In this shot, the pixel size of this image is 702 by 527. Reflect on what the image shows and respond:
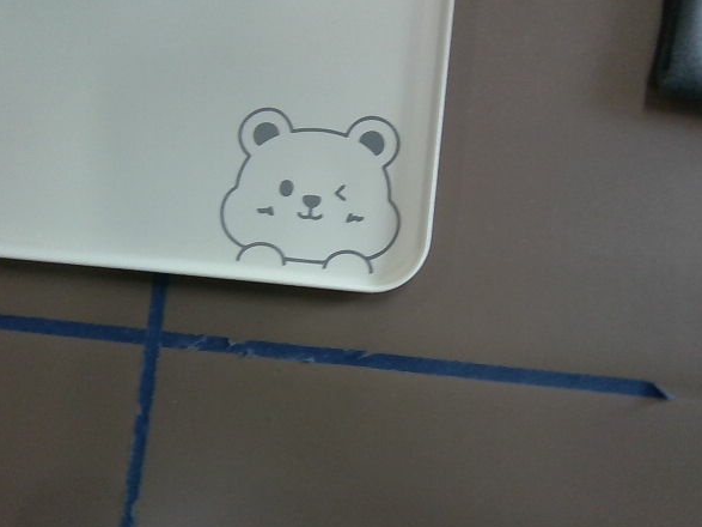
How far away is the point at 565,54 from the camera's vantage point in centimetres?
35.4

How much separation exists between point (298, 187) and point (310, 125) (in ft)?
0.133

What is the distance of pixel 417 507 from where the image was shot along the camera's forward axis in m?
0.336

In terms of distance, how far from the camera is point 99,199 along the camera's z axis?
1.145 ft

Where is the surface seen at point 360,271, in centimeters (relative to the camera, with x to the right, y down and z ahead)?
(0.6, 0.5, 34.5)

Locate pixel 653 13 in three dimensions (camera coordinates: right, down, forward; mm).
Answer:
(193, -159, 355)

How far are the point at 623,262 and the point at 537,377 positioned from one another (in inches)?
3.51

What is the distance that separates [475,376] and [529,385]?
0.033 meters

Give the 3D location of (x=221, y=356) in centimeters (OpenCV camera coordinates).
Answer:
(-8.0, 5.8, 34.3)

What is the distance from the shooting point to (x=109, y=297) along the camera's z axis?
34.6cm

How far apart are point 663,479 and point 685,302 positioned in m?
0.108

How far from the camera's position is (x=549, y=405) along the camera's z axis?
33.9 centimetres

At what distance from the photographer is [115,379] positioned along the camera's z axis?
0.343 m

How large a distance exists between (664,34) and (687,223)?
0.393 feet

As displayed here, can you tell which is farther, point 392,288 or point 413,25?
point 413,25

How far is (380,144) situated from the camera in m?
0.350

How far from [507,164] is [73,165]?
27.6cm

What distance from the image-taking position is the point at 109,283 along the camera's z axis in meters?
0.347

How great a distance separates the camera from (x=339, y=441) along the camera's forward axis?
1.112 ft
